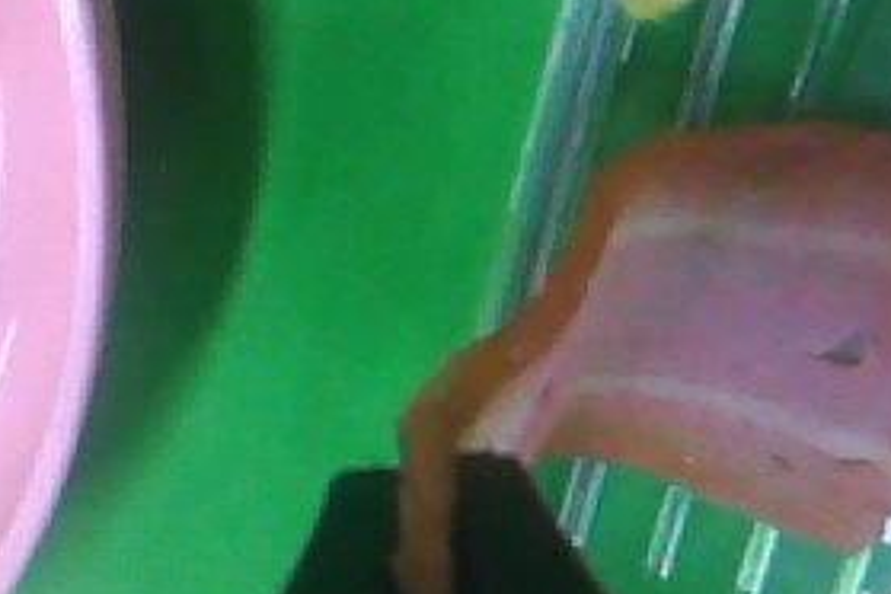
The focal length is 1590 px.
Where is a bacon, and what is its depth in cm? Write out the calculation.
Position in the image: (758, 327)
Opposite edges: (637, 148), (710, 495)
Apparent span = √((710 - 637)² + (495 - 148)²) = 355 px
Real span ≈ 4.3 cm
Depth = focal length × real span / apparent span = 1590 × 4.3 / 355 = 19.3 cm
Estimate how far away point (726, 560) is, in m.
0.20
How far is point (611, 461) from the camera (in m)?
0.19
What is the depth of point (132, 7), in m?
0.19
